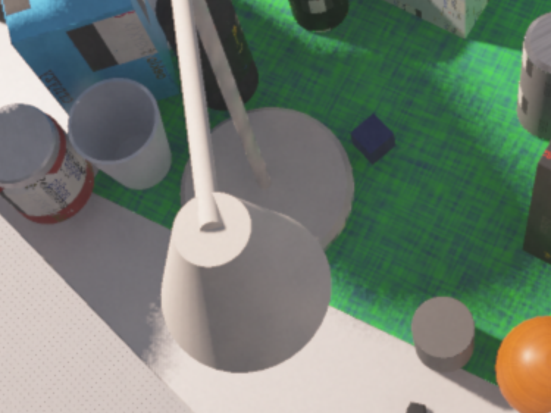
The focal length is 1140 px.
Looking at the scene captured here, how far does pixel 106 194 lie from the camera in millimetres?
1003

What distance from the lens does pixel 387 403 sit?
2.982 ft

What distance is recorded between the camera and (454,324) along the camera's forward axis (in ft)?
2.822

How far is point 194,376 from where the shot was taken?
94.0cm

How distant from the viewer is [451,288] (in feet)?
3.047

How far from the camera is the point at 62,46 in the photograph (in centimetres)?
90.0

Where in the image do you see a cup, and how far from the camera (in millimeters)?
[121, 131], 1000 millimeters

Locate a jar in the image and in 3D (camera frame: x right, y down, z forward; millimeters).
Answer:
(31, 163), at (-194, -34, 908)
